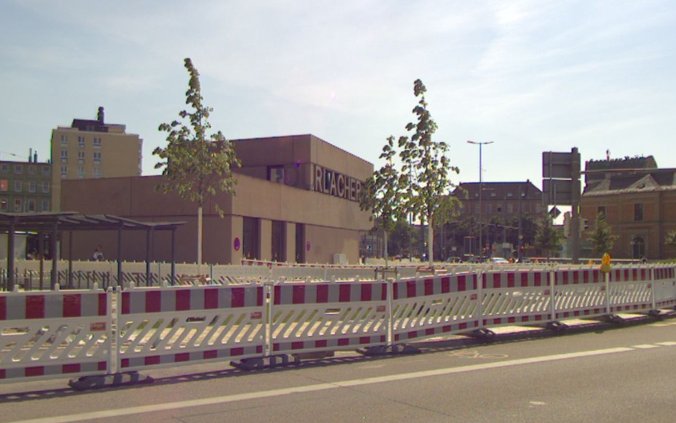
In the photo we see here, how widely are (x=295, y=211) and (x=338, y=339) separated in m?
24.4

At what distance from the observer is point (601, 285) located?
14442 millimetres

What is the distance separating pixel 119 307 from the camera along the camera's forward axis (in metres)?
7.46

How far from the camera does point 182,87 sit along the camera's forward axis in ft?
49.7

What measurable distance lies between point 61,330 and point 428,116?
1114cm

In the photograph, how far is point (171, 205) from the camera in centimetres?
2755

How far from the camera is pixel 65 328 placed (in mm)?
11118

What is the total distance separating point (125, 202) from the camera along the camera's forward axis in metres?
28.3

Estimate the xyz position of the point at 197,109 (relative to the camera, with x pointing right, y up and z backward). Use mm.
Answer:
(-3309, 2306, -15195)

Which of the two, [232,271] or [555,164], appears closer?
[232,271]

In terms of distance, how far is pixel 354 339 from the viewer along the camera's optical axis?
986 centimetres

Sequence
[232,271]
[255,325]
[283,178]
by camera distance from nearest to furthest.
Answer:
1. [255,325]
2. [232,271]
3. [283,178]

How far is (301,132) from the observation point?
117ft

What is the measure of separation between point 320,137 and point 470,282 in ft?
88.8

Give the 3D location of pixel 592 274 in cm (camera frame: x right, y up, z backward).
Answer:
(516, -126, -1423)

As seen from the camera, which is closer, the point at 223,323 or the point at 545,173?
the point at 223,323

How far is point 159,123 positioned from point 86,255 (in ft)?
38.6

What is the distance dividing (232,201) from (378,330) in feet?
58.5

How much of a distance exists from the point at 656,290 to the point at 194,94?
11.8 meters

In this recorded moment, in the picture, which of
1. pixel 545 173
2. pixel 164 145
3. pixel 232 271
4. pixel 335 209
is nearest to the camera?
pixel 164 145

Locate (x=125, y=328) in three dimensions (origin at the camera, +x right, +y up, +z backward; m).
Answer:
(-3.97, -2.09, -11.82)

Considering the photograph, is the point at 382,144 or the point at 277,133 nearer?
the point at 382,144

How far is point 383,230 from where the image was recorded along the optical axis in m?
24.1
